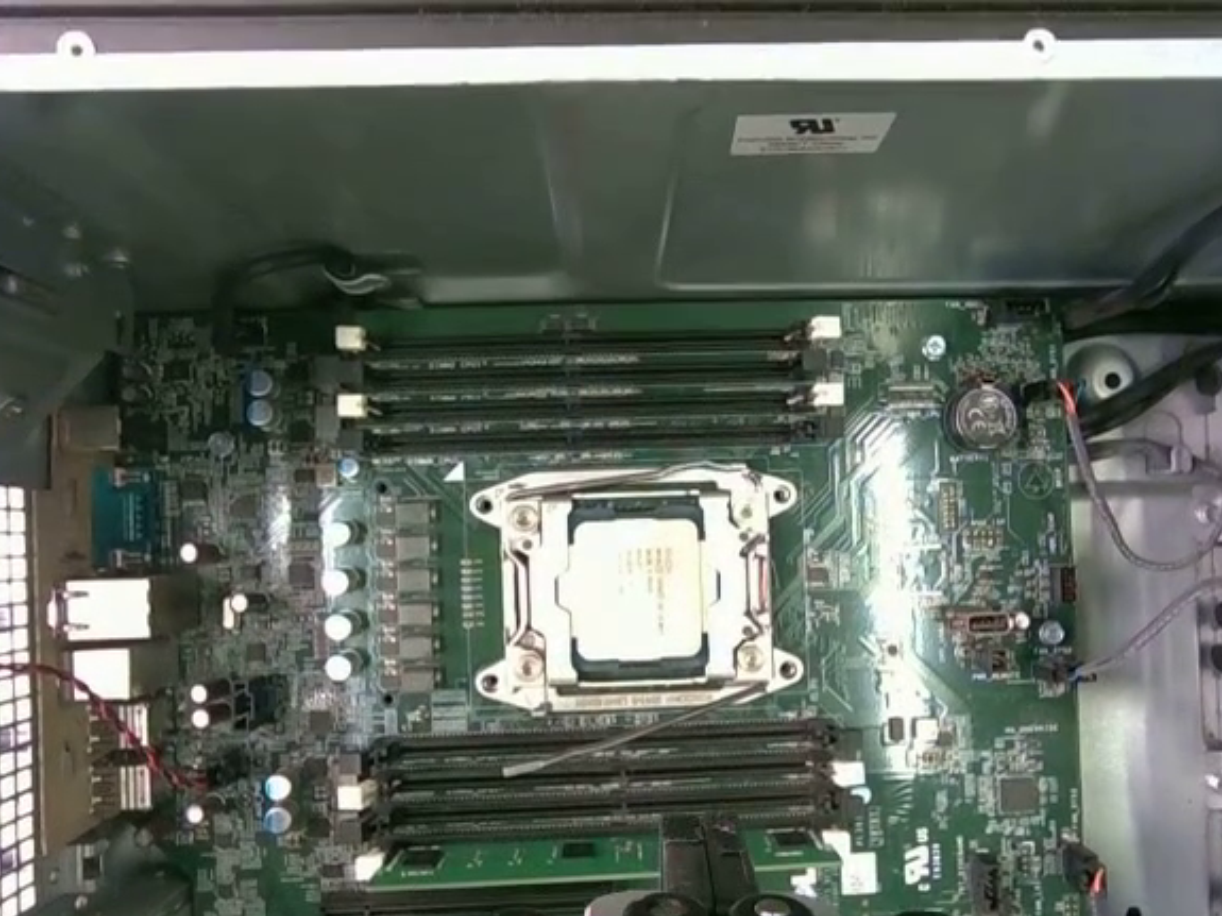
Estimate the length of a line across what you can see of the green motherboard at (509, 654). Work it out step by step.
Real span ≈ 28.3 cm
Edges: (181, 667), (1071, 634)
Span in the image = √((1071 - 181)² + (667 - 634)²) = 891 px
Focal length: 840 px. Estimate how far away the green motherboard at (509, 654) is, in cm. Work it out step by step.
Depth = focal length × real span / span in the image = 840 × 28.3 / 891 = 26.7 cm
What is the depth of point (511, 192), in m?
0.193
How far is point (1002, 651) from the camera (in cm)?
26.5
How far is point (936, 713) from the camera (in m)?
0.271
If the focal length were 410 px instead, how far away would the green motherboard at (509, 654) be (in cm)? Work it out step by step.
Depth = focal length × real span / span in the image = 410 × 28.3 / 891 = 13.0 cm
